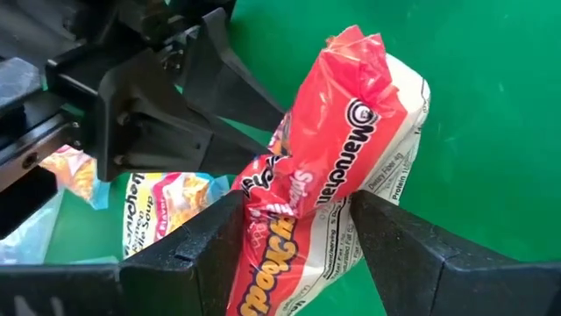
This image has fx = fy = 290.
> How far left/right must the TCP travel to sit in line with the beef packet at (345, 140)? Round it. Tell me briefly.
It's 0.01 metres right.
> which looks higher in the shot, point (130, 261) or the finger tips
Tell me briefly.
In the shot, the finger tips appear higher than point (130, 261).
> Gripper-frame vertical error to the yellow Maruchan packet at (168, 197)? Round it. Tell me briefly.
It's 0.05 metres down.
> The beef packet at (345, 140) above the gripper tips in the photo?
Yes.
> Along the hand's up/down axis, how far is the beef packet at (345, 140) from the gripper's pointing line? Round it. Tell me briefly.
0.03 metres up in the wrist view.
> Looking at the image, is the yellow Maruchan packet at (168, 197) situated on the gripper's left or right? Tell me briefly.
Pretty sure it's left.
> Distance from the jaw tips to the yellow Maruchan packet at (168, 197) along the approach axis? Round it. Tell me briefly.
It's 0.10 metres.
